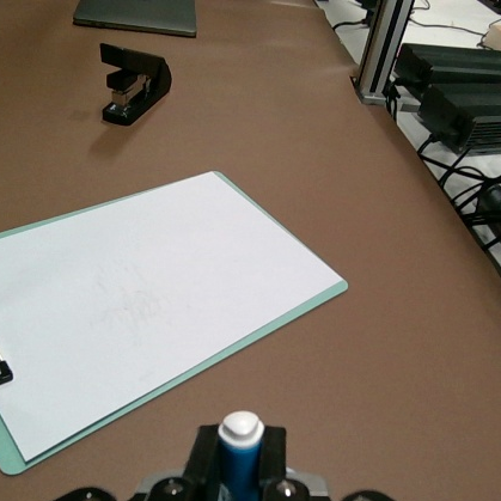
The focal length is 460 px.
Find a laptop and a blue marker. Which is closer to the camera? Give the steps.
Laptop: at (173, 23), depth ≈ 84.8 cm
Blue marker: at (240, 431), depth ≈ 14.3 cm
Comparison: 14.3 < 84.8
Closer to the camera: blue marker
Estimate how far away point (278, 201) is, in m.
0.52
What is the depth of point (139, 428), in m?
0.31
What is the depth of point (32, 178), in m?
0.48
